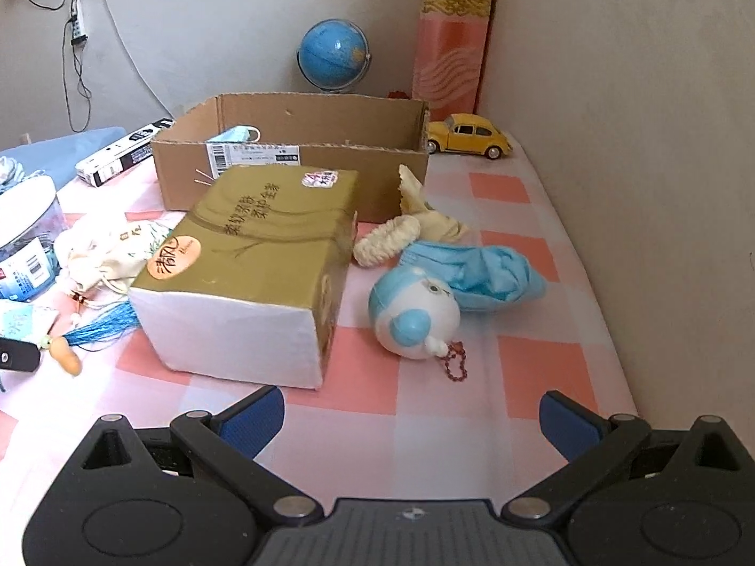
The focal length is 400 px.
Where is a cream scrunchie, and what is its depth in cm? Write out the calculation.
Pixel: (389, 238)
Edge pixels: (356, 261), (417, 220)
Span in the image = sqrt((417 - 356)^2 + (261 - 220)^2) = 73 px
True span ≈ 4.8 cm
Depth = focal length * true span / span in the image = 400 * 4.8 / 73 = 26.3 cm
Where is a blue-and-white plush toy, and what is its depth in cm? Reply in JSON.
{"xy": [413, 310], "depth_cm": 18.6}
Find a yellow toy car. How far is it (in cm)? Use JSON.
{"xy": [460, 132], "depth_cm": 41.9}
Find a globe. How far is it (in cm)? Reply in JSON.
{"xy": [333, 55], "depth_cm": 91.2}
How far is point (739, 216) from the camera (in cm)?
13.6
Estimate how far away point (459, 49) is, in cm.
73.0
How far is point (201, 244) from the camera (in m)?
0.176
